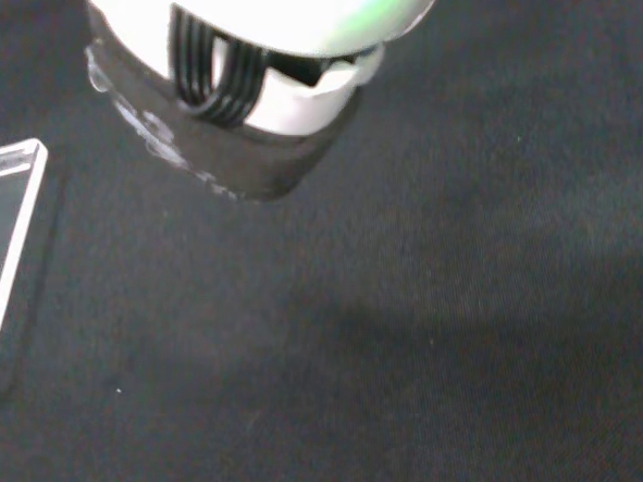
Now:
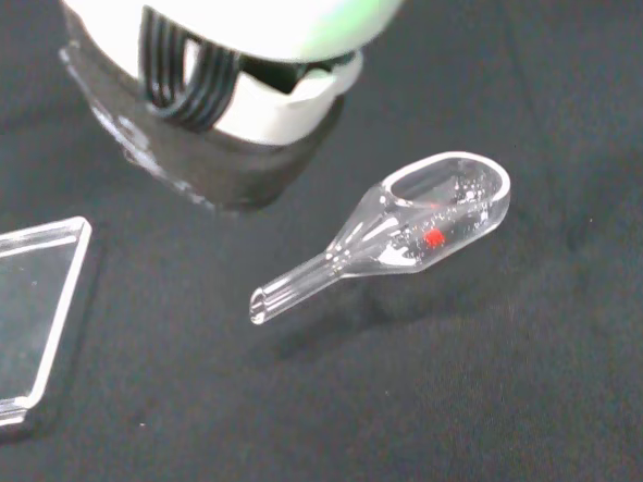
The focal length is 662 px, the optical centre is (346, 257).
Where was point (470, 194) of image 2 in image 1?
moved
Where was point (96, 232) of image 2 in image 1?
[53, 157]
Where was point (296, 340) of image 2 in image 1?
[309, 280]
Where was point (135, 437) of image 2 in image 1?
[111, 406]
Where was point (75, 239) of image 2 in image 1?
[29, 166]
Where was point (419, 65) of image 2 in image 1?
out of view
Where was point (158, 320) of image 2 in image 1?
[134, 260]
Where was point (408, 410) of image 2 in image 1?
[461, 366]
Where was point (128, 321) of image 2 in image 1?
[98, 262]
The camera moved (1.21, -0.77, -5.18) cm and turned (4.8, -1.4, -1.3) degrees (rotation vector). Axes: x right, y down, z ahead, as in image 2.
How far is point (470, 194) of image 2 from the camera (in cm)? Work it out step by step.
In image 1: it moved, so can't triangulate
Depth by eye ≈ 25.1 cm
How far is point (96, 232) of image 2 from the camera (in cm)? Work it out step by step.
In image 1: (53, 157)
Lens distortion: small
Corrected for the turn = (53, 157) rotated by (-4.8, 1.4, 1.3) degrees = (76, 208)
Disparity in y = 208 − 232 = -24 px
Pixels from centre = 208 − 257 = -49 px
Depth = (focal length × move down − pixels from centre × move ahead) ÷ disparity = (662 × (-0.77) − (-49) × (-5.18)) ÷ (-24) = (-509.74 − 253.82) ÷ (-24) = -763.56 ÷ (-24) = 31.8 cm
